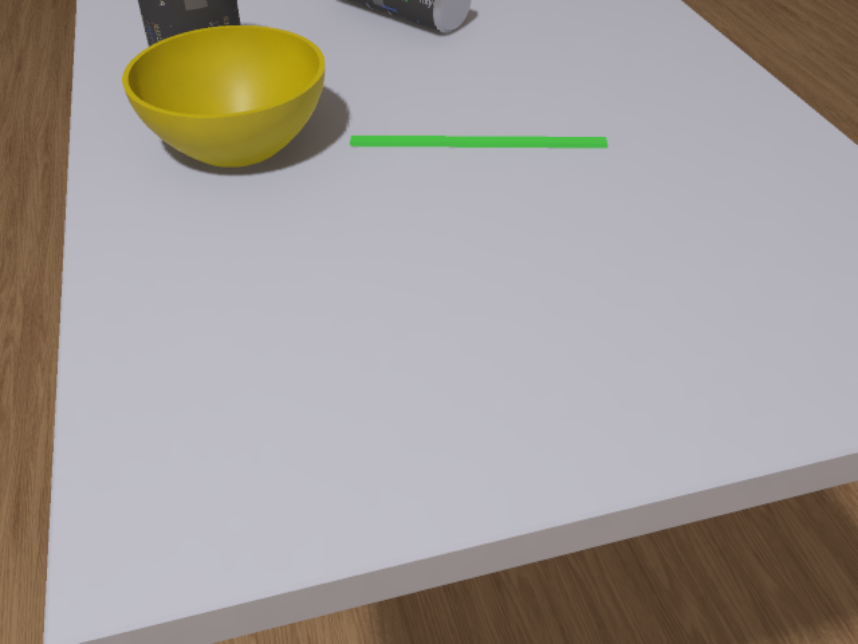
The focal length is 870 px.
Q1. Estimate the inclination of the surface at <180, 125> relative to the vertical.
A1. 10°

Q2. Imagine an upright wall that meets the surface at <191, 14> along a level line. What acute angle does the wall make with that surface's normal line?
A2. 90°

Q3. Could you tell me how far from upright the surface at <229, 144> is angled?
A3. 27°

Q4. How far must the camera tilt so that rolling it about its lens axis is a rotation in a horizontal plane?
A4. 48°

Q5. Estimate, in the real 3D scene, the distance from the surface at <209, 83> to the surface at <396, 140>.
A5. 6.0 inches

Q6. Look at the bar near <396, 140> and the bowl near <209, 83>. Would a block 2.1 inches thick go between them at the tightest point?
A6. No

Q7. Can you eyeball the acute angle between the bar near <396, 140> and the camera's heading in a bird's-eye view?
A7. 88°

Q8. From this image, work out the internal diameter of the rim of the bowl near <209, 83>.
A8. 5.2 inches

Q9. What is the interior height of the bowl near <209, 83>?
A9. 2.2 inches

